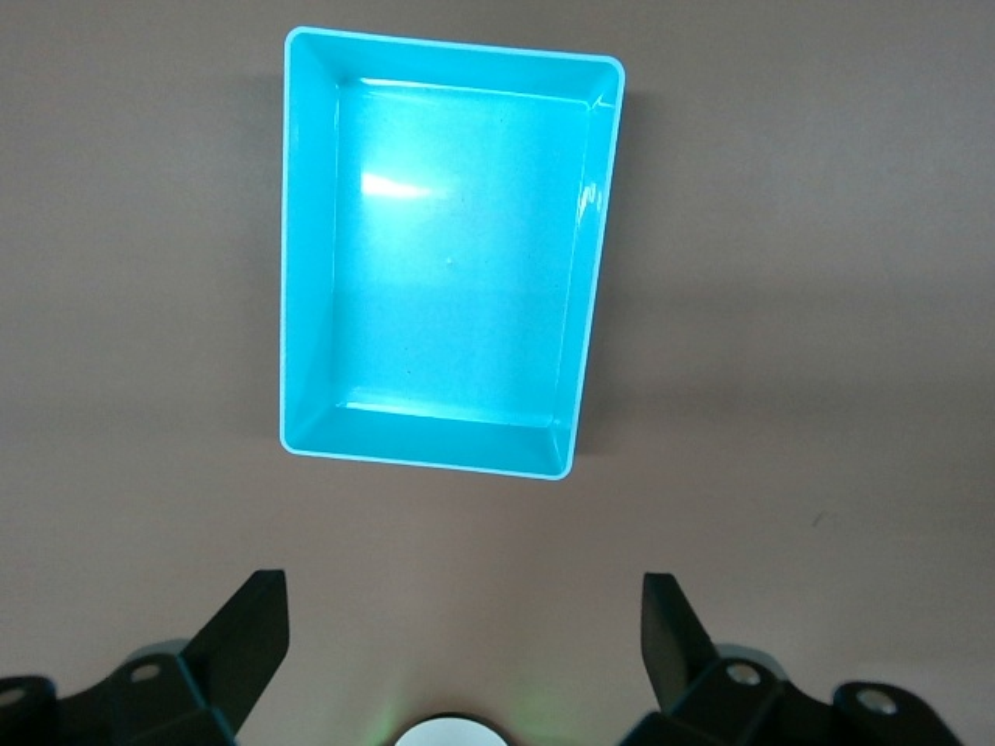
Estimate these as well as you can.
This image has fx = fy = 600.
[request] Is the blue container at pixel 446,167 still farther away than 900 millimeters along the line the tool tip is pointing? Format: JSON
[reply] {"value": false}
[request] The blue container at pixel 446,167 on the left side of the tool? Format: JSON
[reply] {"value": true}
